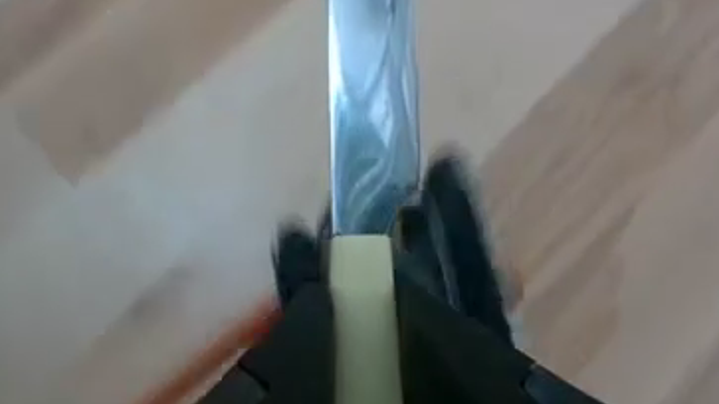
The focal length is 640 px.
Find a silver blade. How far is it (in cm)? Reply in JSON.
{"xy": [373, 92], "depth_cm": 11.0}
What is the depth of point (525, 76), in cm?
22.6
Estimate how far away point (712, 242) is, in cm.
21.0
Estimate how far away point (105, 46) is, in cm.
22.8
